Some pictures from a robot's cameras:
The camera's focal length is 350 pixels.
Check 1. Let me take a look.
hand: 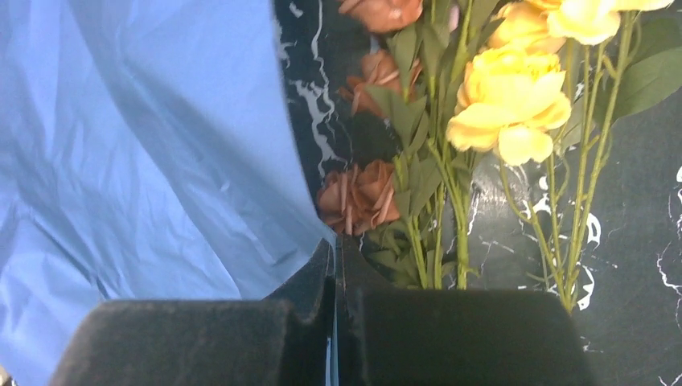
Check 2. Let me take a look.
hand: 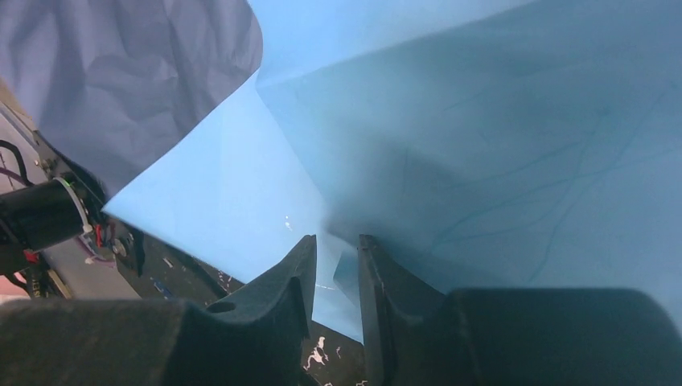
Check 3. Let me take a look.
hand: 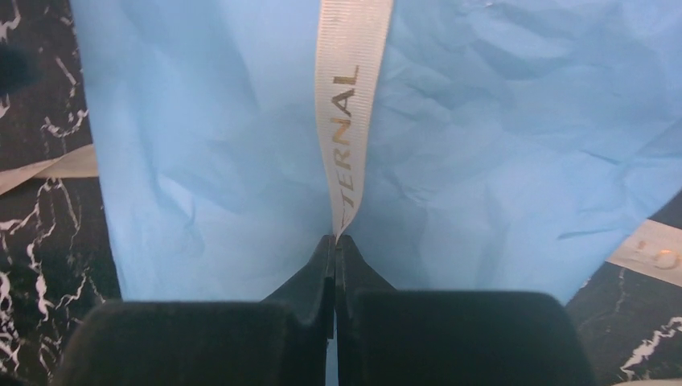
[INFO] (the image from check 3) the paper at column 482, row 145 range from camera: 13.6 cm.
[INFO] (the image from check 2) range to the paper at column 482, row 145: 10.4 cm.
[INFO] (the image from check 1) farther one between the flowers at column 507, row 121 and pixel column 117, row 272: Pixel column 117, row 272.
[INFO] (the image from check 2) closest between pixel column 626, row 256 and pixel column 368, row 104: Pixel column 626, row 256.
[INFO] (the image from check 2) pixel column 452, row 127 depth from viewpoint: 10.7 cm.
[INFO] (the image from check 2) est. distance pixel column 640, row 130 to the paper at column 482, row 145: 3.6 cm.
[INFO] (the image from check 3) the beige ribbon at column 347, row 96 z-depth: 13.8 cm.
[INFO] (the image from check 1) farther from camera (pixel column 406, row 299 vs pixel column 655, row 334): Pixel column 655, row 334.
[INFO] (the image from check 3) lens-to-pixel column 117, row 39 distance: 14.8 cm.
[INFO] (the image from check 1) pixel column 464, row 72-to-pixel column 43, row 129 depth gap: 13.0 cm.
